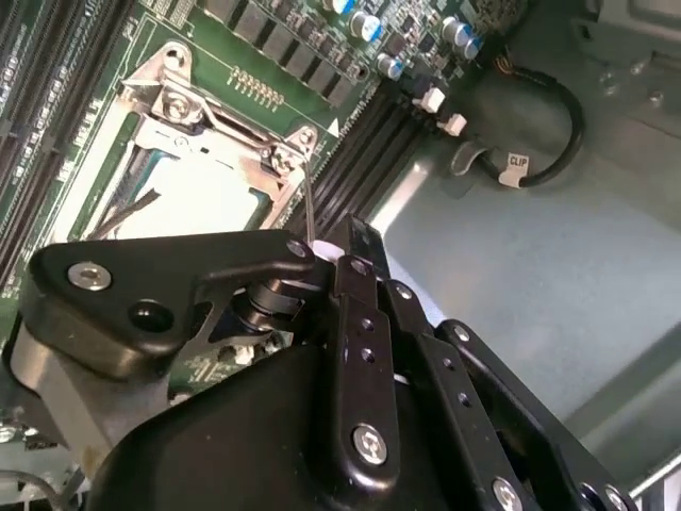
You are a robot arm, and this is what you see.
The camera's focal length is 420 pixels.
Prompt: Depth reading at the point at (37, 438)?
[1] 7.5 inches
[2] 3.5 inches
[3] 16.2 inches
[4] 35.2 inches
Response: 1

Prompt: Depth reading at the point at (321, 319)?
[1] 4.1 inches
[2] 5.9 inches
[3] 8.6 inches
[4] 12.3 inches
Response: 1

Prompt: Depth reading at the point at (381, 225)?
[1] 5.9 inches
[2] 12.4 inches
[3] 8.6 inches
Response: 3

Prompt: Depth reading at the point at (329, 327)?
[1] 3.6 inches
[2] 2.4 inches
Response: 1

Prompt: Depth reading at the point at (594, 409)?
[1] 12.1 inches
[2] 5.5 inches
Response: 2

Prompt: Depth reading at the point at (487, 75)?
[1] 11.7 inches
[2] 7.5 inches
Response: 2

